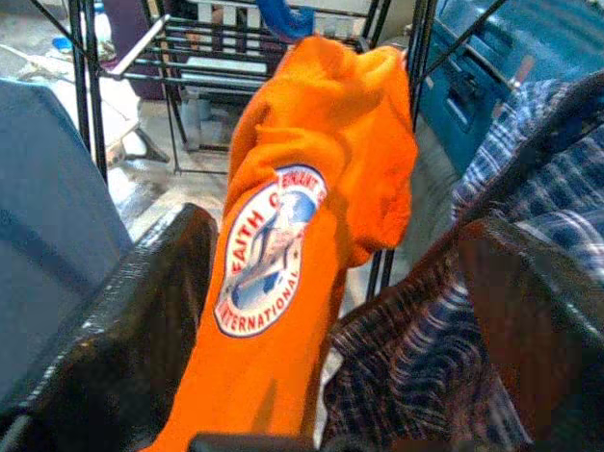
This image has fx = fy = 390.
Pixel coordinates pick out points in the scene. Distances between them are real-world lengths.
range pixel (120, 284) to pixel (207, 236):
29 mm.
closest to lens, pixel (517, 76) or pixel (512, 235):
Pixel (512, 235).
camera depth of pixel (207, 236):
92 mm.
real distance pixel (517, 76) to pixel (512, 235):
593 mm.
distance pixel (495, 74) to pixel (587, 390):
664 mm.
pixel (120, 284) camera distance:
66 mm.
